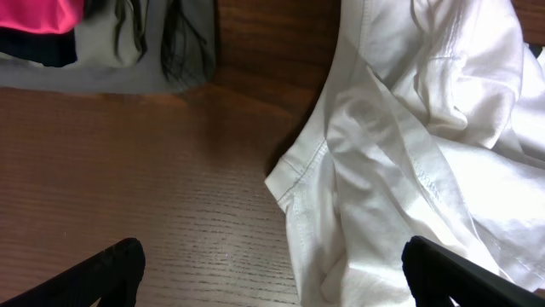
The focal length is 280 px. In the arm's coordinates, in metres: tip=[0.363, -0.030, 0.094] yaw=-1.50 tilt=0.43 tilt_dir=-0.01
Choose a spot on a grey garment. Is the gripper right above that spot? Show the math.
Grey garment: at (139, 79)
Spot straight below the gripper: (267, 196)
Error right in the picture ≈ -0.078 m
Error up in the picture ≈ 0.076 m
Picture right, in the arm's axes = (cos(yaw), sin(yaw)) = (cos(-1.50), sin(-1.50)) = (0.071, -0.997)
Picture up, in the arm's axes = (-sin(yaw), cos(yaw)) = (0.997, 0.071)
Move = error right × picture right + error up × picture up = -0.078 × (0.071, -0.997) + 0.076 × (0.997, 0.071) = (0.070, 0.083) m
Goal = tip + move = (0.363, -0.030) + (0.070, 0.083) = (0.433, 0.053) m
Distance to move = √(0.070² + 0.083²) = 0.109 m
Lined up (within 0.02 m)? 0.109 ≥ 0.02, so no
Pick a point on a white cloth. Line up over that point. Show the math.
White cloth: at (413, 159)
Spot straight below the gripper: (267, 196)
Error right in the picture ≈ 0.084 m
Error up in the picture ≈ 0.030 m
Picture right, in the arm's axes = (cos(yaw), sin(yaw)) = (cos(-1.50), sin(-1.50)) = (0.071, -0.997)
Picture up, in the arm's axes = (-sin(yaw), cos(yaw)) = (0.997, 0.071)
Move = error right × picture right + error up × picture up = 0.084 × (0.071, -0.997) + 0.030 × (0.997, 0.071) = (0.036, -0.082) m
Goal = tip + move = (0.363, -0.030) + (0.036, -0.082) = (0.399, -0.112) m
Distance to move = √(0.036² + (-0.082)²) = 0.090 m
Already lined up (within 0.02 m)? 0.090 ≥ 0.02, so no
